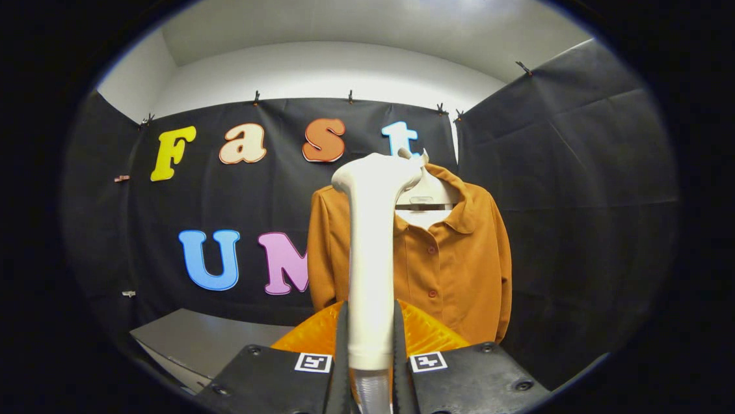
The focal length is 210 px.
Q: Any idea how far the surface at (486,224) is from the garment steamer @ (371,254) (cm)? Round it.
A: about 36 cm
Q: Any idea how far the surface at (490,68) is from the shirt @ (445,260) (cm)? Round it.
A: about 262 cm
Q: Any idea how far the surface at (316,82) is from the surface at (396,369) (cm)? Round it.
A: about 137 cm
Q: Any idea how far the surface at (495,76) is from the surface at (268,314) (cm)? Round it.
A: about 323 cm
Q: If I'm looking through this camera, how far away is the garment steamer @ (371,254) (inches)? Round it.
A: about 5 in
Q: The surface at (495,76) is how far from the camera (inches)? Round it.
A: about 68 in
